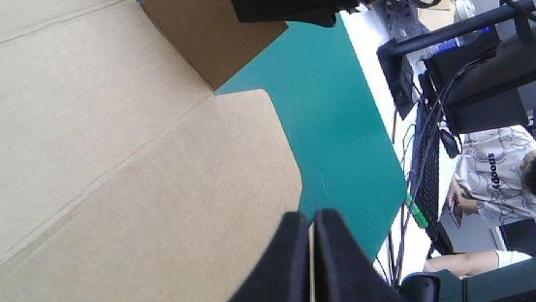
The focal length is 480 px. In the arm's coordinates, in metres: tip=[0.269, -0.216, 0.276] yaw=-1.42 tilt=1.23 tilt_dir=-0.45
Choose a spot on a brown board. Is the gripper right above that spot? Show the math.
Brown board: pixel (117, 152)
Going straight down, the gripper lands: left of the image
Gap right in the image ≈ 0.080 m
Gap up in the image ≈ 0.117 m
Image right, in the arm's axes = (cos(yaw), sin(yaw)) = (cos(-1.42), sin(-1.42)) = (0.150, -0.989)
Image up, in the arm's axes = (-sin(yaw), cos(yaw)) = (0.989, 0.150)
Move = gap right * image right + gap up * image up = 0.080 * (0.150, -0.989) + 0.117 * (0.989, 0.150) = (0.128, -0.062) m
Target = tip + move = (0.269, -0.216) + (0.128, -0.062) = (0.397, -0.278) m
Distance to move = sqrt(0.128^2 + (-0.062)^2) = 0.142 m
Lined up (within 0.02 m)? 0.142 >= 0.02, so no
